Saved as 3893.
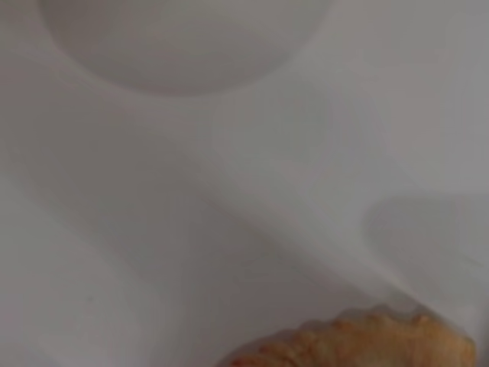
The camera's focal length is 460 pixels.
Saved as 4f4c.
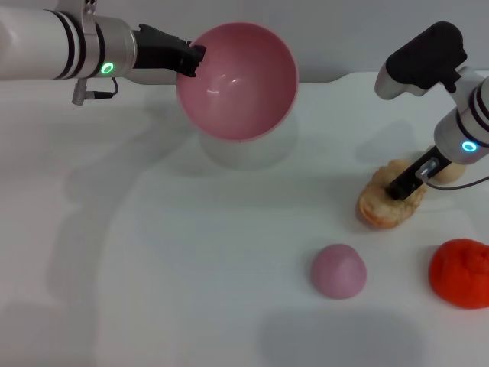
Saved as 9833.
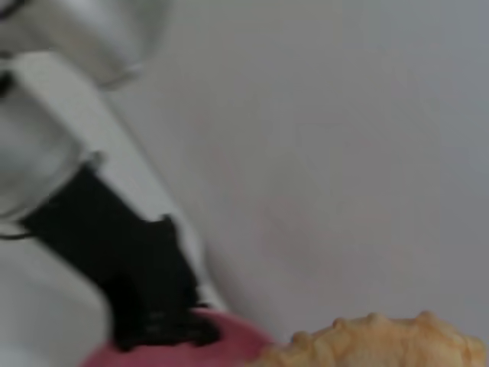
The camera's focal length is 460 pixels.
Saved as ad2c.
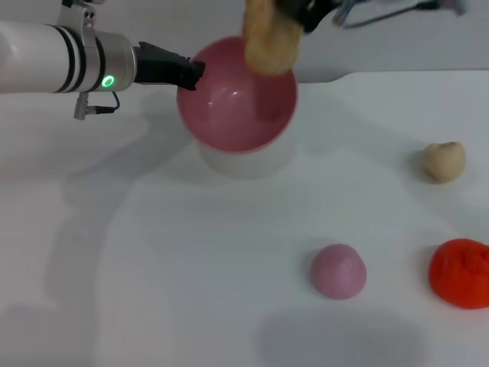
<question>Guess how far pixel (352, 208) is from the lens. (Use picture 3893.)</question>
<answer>20.8 centimeters</answer>
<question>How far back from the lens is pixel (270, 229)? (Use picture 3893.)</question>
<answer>20.2 centimeters</answer>
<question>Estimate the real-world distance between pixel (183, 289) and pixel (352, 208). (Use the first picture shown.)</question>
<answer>8.2 centimeters</answer>
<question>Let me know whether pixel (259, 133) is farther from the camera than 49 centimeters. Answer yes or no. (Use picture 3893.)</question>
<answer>No</answer>
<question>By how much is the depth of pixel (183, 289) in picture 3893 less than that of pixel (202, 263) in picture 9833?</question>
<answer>35.9 centimeters</answer>
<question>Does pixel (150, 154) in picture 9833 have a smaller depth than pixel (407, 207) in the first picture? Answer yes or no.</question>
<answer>No</answer>
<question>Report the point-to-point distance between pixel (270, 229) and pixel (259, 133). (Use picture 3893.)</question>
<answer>4.5 centimeters</answer>
